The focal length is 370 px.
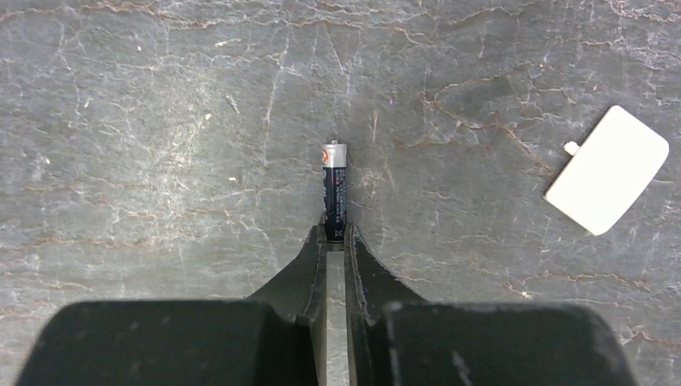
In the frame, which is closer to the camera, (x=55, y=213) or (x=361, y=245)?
(x=361, y=245)

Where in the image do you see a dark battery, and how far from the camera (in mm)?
(334, 181), 150 mm

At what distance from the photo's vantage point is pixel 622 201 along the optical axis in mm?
160

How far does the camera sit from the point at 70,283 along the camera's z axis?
153mm

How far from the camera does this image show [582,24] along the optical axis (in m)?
0.149

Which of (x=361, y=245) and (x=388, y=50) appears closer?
(x=361, y=245)

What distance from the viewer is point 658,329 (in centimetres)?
18.4

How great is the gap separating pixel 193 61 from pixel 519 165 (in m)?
0.139

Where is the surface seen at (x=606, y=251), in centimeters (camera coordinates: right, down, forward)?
(12.4, 2.7, 17.2)

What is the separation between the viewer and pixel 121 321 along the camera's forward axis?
3.3 cm

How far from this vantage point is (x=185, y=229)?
0.500 ft

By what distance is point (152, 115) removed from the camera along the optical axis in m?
0.142

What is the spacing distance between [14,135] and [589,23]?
23.0cm

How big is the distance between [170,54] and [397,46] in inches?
3.40

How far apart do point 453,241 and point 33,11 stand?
0.604ft

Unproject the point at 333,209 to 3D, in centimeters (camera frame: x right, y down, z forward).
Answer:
(-0.3, 0.7, 15.0)

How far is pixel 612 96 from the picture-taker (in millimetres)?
157

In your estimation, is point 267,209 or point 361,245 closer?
point 361,245
